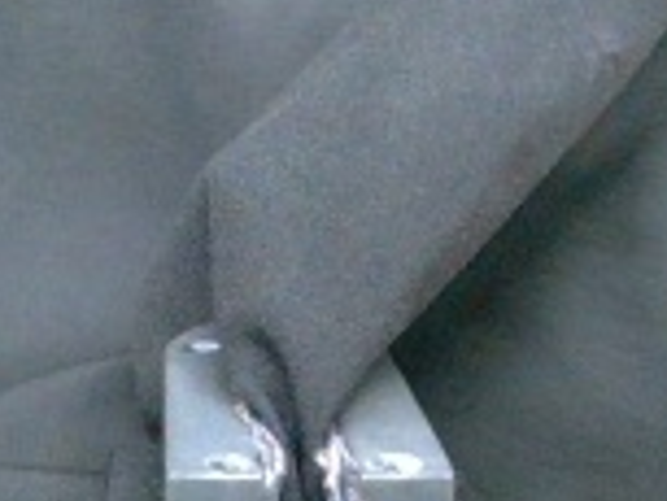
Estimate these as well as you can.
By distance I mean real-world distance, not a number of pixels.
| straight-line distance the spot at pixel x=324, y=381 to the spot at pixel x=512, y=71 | 1.5 in |
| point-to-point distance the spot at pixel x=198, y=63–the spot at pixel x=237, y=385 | 3.9 in |
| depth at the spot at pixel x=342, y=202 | 4.0 in |
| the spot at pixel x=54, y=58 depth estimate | 7.0 in |
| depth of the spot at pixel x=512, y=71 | 4.1 in |
